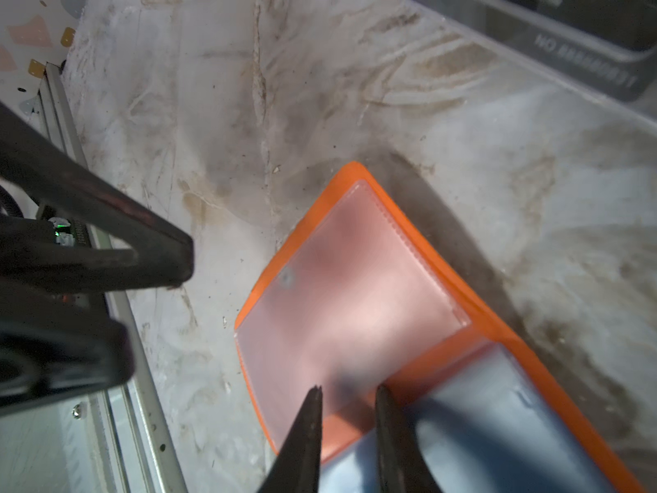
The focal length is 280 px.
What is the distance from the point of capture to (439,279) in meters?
0.082

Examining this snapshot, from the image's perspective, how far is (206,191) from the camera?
6.85 inches

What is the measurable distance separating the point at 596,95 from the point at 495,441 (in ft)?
0.303

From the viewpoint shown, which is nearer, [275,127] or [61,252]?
[61,252]

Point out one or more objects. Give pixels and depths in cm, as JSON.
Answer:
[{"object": "bluish sleeves", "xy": [493, 406], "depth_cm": 6.9}]

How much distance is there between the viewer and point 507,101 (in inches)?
3.30

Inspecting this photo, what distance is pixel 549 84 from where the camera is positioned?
0.078 metres

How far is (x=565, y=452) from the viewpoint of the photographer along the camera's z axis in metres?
0.060

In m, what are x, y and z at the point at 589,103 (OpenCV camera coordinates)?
(0.074, -0.038, 0.072)

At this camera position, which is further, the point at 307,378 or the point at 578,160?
the point at 307,378

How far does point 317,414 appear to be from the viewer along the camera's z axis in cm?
8.1

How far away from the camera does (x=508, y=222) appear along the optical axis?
0.266ft

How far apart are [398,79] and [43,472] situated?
0.426m

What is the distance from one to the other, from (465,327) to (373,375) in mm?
34

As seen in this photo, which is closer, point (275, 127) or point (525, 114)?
point (525, 114)

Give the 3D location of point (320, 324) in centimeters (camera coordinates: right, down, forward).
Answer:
(-0.3, 2.7, 10.4)

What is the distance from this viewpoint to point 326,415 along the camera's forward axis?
0.102 metres

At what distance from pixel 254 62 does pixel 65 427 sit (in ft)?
1.052
